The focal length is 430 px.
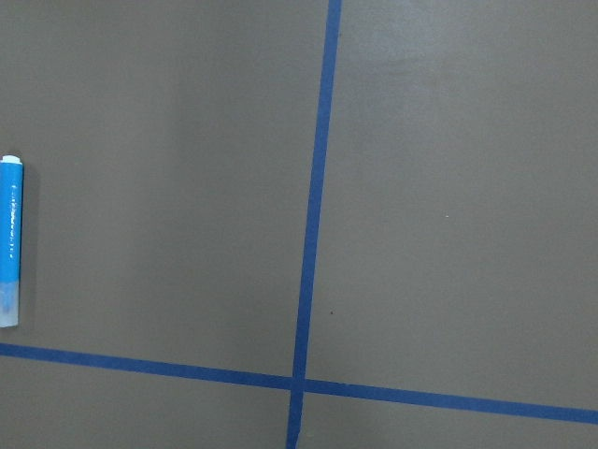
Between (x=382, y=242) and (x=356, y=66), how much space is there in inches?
5.43

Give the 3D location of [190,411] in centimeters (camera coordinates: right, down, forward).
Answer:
(-8.5, 14.7, 33.7)

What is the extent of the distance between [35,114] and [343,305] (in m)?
0.29

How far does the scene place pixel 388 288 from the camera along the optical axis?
33.1 centimetres

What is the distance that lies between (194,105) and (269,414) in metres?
0.25

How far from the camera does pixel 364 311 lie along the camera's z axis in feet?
1.09

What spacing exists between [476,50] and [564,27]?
0.07 meters

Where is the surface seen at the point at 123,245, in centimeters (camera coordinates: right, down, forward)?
(-13.9, 1.8, 34.3)

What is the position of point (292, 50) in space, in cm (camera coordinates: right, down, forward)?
(-0.5, -13.5, 33.8)

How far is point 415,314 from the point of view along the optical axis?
329 millimetres

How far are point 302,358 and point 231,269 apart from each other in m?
0.09

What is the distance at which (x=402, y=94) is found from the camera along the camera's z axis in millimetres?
333

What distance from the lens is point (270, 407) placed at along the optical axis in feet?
1.10

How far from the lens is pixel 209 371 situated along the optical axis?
0.34 m

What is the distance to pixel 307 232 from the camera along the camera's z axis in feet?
1.10

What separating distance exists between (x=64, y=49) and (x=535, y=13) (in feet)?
1.22

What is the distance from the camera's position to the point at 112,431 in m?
0.34

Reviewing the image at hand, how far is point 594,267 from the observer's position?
0.32 m
